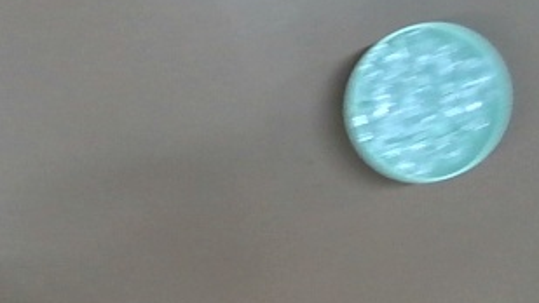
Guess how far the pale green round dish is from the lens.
approximately 22.7 in
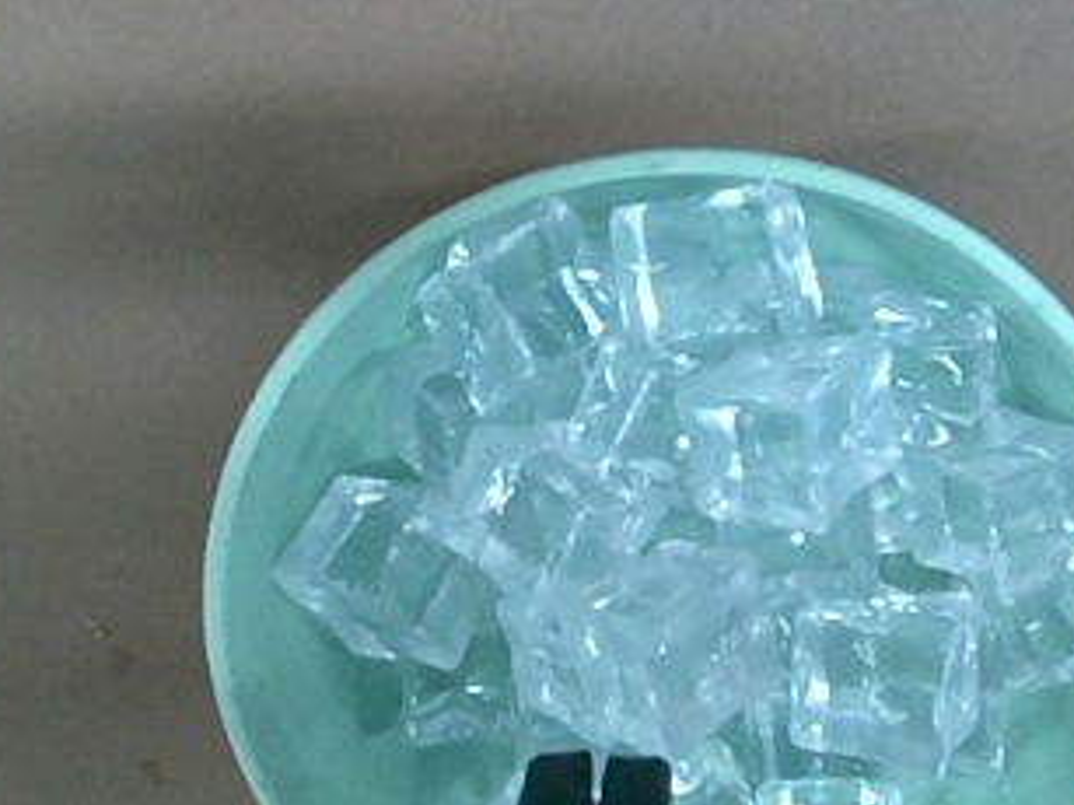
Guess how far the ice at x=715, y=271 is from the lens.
approximately 7.2 in
